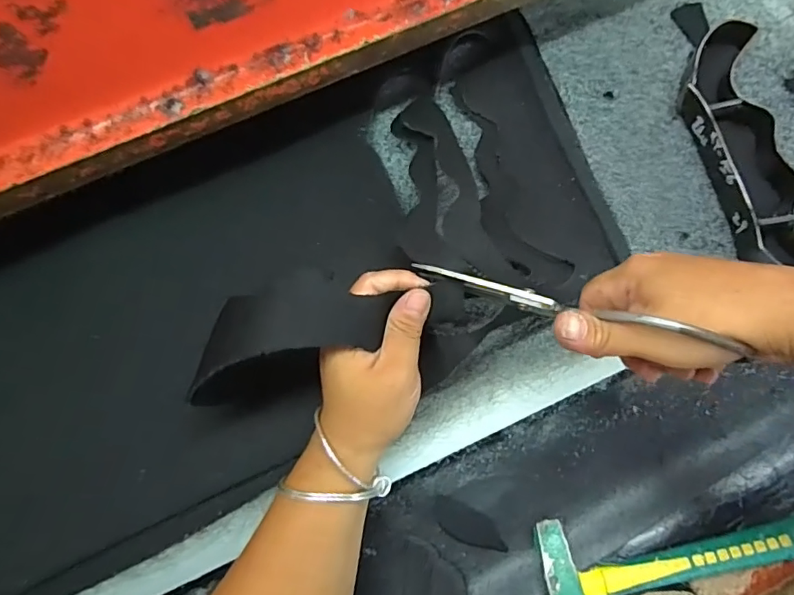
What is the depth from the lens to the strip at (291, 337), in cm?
31.8
